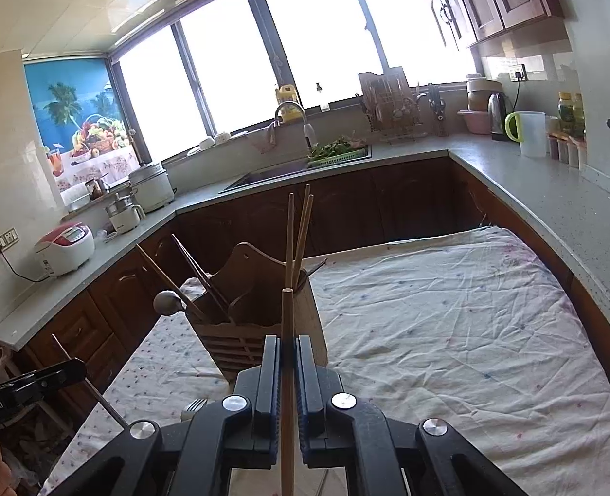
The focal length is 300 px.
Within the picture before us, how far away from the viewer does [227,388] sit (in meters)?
0.384

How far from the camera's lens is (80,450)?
28.7cm

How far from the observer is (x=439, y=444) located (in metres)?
0.059

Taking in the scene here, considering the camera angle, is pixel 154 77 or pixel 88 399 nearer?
pixel 88 399

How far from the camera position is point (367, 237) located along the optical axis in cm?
140.5

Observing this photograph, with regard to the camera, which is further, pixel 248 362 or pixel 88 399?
pixel 88 399

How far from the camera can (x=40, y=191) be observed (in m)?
1.165

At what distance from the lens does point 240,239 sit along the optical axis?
154.8 centimetres

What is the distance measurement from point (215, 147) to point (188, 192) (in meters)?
0.385

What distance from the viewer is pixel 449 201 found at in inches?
48.11

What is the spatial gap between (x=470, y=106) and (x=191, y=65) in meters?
1.888

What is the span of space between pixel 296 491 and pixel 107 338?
3.702ft

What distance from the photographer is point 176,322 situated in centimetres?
58.0

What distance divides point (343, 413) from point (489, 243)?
1.859 feet

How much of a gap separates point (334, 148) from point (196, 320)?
1.247 m

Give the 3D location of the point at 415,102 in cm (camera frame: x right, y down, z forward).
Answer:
(59.2, -77.1, 137.8)

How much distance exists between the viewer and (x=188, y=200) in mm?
1688

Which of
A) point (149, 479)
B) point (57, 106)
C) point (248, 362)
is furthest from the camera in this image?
point (57, 106)

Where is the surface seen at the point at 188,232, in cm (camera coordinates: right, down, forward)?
(-64.6, -9.0, 158.9)

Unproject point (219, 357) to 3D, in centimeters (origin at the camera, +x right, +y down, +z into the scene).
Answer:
(-11.3, 14.5, 36.8)

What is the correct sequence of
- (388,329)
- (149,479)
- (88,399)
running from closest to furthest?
(149,479)
(388,329)
(88,399)

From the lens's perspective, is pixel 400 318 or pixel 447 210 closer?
pixel 400 318

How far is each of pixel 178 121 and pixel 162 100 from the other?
0.805ft
